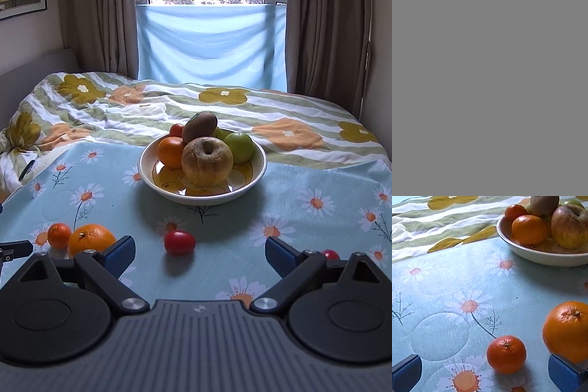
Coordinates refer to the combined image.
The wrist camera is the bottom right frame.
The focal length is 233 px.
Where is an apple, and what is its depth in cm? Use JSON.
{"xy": [572, 226], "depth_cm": 29.5}
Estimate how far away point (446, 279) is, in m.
0.332
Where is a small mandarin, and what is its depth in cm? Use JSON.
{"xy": [505, 355], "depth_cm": 19.9}
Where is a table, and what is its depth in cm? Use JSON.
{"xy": [433, 307], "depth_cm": 29.3}
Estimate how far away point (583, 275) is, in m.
0.301
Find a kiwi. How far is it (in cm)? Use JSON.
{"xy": [545, 200], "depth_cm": 32.4}
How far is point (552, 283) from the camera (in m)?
0.298
